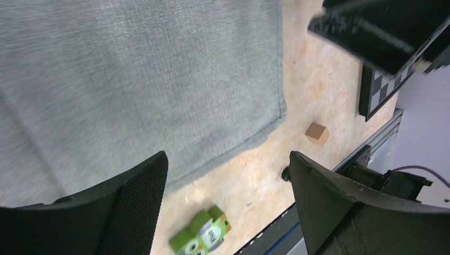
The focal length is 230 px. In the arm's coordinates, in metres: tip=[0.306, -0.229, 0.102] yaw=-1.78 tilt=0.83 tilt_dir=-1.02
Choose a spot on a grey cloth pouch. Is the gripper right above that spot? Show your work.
Grey cloth pouch: pixel (138, 77)
Spot straight below the gripper: (171, 124)
Gap right in the image ≈ -0.026 m
Gap up in the image ≈ 0.045 m
Image right, in the arm's axes = (cos(yaw), sin(yaw)) = (cos(-1.78), sin(-1.78)) = (-0.208, -0.978)
Image up, in the arm's axes = (-sin(yaw), cos(yaw)) = (0.978, -0.208)
Move = gap right × image right + gap up × image up = -0.026 × (-0.208, -0.978) + 0.045 × (0.978, -0.208) = (0.049, 0.016) m
Target = tip + move = (0.306, -0.229) + (0.049, 0.016) = (0.355, -0.213) m
Length of the move = √(0.049² + 0.016²) = 0.052 m
Lined up (within 0.02 m)? 0.052 ≥ 0.02, so no
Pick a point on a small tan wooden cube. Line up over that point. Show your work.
Small tan wooden cube: pixel (318, 133)
Spot straight below the gripper: (171, 124)
Gap right in the image ≈ 0.236 m
Gap up in the image ≈ -0.058 m
Image right, in the arm's axes = (cos(yaw), sin(yaw)) = (cos(-1.78), sin(-1.78)) = (-0.208, -0.978)
Image up, in the arm's axes = (-sin(yaw), cos(yaw)) = (0.978, -0.208)
Move = gap right × image right + gap up × image up = 0.236 × (-0.208, -0.978) + (-0.058) × (0.978, -0.208) = (-0.106, -0.219) m
Target = tip + move = (0.306, -0.229) + (-0.106, -0.219) = (0.200, -0.448) m
Length of the move = √((-0.106)² + (-0.219)²) = 0.243 m
Lined up before moving (within 0.02 m)? 0.243 ≥ 0.02, so no
